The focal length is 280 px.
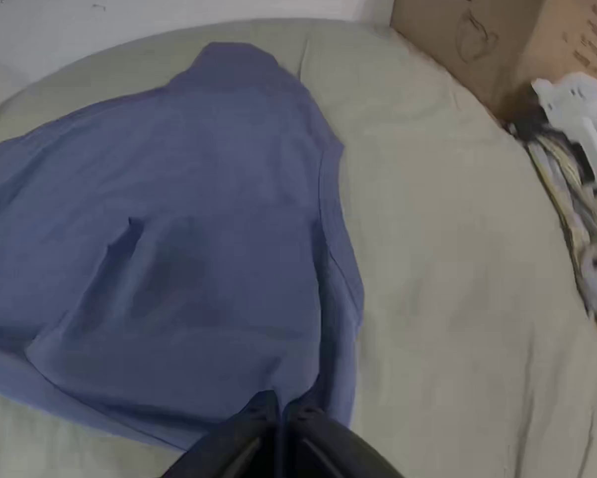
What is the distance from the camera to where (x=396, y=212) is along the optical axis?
0.817ft

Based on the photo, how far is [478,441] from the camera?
0.449 ft

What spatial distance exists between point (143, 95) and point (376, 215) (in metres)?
0.377

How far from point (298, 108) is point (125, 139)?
8.48 inches

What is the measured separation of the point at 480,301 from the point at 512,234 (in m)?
0.108

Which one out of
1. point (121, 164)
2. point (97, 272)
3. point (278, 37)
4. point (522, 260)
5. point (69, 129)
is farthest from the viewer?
point (278, 37)

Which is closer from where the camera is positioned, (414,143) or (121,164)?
(121,164)

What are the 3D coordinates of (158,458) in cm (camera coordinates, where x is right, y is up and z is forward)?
(-9.4, -14.5, 13.3)

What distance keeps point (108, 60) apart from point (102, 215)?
652 millimetres

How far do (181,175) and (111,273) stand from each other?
118 mm

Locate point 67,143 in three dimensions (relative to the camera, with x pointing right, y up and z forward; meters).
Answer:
(-0.307, 0.143, 0.287)

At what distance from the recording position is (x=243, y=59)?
0.446 meters

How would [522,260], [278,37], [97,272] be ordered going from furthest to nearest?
[278,37] > [522,260] > [97,272]

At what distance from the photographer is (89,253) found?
210mm

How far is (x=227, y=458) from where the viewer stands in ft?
0.191

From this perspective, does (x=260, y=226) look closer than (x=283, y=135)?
Yes

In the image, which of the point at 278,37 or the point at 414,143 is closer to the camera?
the point at 414,143

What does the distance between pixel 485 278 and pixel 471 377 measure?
9.1 cm

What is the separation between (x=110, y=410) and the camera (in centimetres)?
14.4

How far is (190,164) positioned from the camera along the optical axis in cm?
27.3

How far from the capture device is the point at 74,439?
12.8 cm

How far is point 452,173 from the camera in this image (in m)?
0.293

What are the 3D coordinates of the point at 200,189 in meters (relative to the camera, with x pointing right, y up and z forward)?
(-0.092, 0.048, 0.255)
